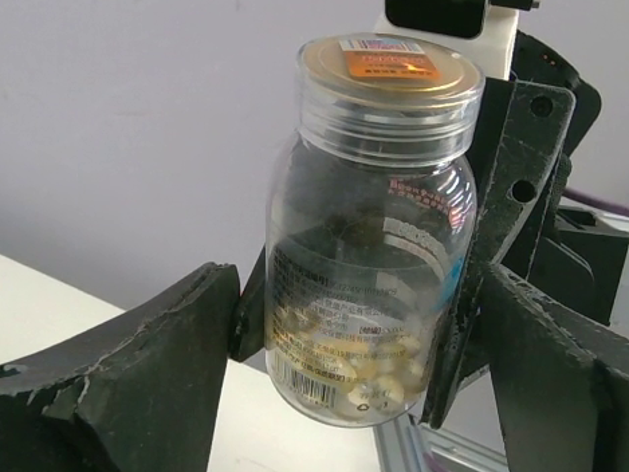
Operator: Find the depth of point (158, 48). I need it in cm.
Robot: 53.2
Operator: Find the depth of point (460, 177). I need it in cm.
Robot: 11.5
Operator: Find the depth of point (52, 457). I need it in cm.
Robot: 6.5
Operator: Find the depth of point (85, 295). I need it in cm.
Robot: 56.2
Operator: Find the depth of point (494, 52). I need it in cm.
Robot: 20.2
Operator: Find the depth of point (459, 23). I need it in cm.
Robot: 20.3
